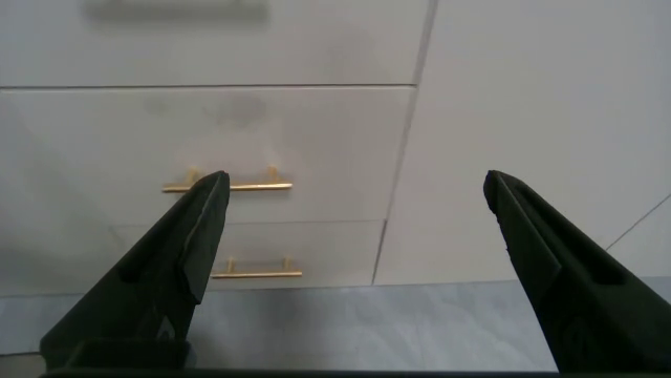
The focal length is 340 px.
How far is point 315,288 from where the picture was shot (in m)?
0.78

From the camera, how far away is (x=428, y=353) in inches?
27.06

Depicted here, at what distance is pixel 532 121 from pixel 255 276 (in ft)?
1.67

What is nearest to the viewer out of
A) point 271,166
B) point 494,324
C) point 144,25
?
point 144,25

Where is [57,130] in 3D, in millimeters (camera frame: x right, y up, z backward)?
(-300, 61, -367)

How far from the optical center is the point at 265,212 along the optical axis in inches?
20.42

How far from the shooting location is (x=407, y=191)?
1.638 ft

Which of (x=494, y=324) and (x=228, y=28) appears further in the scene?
(x=494, y=324)

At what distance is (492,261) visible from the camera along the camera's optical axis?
724 mm

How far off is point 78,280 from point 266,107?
25.12 inches

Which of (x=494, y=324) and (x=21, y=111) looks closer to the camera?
(x=21, y=111)

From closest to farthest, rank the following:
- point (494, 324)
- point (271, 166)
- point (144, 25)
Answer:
point (144, 25)
point (271, 166)
point (494, 324)

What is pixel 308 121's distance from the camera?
0.38 m

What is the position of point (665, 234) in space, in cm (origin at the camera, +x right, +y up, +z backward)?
(62.5, -9.0, -63.4)

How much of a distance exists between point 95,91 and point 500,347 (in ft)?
2.62

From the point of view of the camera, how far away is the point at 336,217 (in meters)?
0.54

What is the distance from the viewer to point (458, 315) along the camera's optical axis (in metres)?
0.73

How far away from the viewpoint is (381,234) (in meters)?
0.60

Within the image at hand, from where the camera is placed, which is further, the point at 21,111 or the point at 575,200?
the point at 575,200

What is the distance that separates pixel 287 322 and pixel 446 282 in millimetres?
367

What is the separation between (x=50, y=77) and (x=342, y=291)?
635 millimetres

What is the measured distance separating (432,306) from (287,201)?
44.8 centimetres

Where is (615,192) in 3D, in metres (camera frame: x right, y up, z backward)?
(0.452, -0.010, -0.537)
